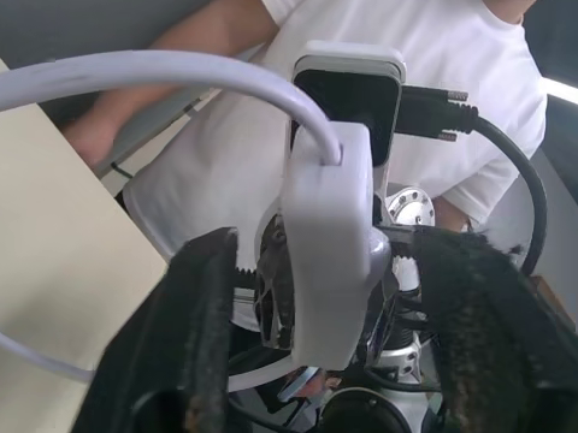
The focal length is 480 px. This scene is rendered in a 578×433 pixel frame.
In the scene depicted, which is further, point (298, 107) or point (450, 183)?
point (450, 183)

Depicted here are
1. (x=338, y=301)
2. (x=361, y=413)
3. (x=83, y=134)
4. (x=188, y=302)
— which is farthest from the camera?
(x=83, y=134)

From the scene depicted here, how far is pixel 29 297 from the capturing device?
30.9 centimetres

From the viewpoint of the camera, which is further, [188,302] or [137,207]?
[137,207]

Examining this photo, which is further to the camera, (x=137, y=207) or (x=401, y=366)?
(x=137, y=207)

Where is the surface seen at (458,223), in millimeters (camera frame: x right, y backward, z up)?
(282, -793, -11)

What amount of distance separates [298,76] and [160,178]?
0.571 meters

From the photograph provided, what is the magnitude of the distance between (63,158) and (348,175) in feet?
1.452

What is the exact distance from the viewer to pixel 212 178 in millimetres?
674

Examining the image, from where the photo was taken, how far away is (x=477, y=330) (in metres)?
0.071

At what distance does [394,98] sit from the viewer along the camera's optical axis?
17.2cm

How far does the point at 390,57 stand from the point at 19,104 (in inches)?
5.41

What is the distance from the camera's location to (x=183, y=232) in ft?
2.286

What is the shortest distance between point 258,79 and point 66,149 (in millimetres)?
475

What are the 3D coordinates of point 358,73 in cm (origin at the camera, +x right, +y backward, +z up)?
(2.5, -16.9, 5.2)

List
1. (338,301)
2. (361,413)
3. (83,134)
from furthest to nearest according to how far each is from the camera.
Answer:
(83,134) > (361,413) > (338,301)

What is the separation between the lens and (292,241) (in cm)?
8.8

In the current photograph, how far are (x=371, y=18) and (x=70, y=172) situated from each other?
45.6 centimetres

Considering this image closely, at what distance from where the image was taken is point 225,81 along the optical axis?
68 mm

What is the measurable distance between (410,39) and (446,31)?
5.3 centimetres

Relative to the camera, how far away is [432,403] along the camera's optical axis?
0.304m

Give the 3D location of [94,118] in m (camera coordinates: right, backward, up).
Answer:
(-0.273, -0.658, 0.138)

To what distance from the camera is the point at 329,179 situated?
0.084m
